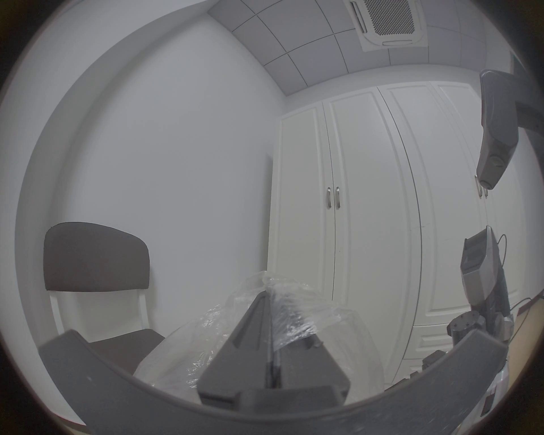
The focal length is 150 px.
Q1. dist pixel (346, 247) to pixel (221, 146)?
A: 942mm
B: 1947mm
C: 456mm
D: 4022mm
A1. A

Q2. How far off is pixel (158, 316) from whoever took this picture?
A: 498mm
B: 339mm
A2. A

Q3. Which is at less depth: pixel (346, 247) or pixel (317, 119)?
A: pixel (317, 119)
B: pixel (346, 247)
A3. B

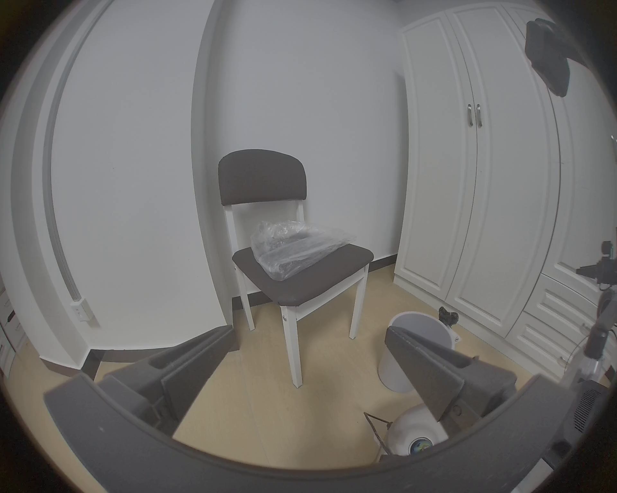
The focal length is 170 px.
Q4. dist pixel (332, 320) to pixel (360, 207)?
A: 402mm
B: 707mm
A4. B

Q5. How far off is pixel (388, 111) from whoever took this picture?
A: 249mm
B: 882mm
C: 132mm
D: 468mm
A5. B

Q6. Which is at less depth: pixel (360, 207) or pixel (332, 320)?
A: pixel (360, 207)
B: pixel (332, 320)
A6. B

